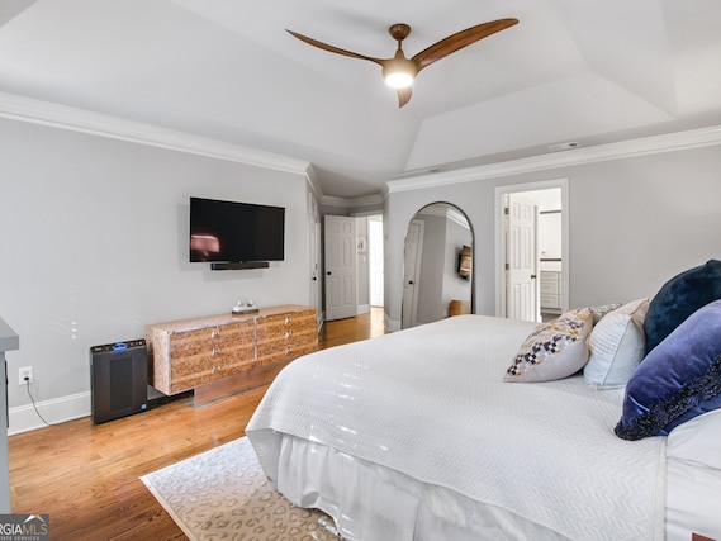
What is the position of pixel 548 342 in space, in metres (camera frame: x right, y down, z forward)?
(0.79, 0.30, 1.58)

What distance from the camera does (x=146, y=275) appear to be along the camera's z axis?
350 cm

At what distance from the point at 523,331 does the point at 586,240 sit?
89.3 inches

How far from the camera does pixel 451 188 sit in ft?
17.2

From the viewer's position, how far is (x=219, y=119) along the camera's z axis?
3356mm

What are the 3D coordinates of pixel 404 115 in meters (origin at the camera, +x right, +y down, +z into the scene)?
(0.49, -1.70, 4.17)

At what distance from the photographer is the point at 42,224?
2.97 m

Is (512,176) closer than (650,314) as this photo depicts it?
No

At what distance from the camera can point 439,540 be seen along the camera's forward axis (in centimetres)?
135

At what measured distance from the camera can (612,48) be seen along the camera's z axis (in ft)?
8.42

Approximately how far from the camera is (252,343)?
370cm

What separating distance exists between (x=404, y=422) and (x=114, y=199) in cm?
314

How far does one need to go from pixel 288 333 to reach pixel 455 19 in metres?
3.09

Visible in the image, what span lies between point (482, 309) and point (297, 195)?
281cm

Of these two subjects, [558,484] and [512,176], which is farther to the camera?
[512,176]

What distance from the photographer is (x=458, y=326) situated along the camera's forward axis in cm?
274

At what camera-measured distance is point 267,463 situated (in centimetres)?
202

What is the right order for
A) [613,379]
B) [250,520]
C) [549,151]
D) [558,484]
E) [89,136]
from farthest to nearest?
[549,151] → [89,136] → [250,520] → [613,379] → [558,484]

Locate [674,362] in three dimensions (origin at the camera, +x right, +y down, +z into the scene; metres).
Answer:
(0.92, 0.27, 1.08)

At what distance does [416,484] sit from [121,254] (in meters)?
3.12

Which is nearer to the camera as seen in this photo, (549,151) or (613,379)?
(613,379)

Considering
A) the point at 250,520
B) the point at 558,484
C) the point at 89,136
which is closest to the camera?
the point at 558,484

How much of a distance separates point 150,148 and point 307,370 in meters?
2.78
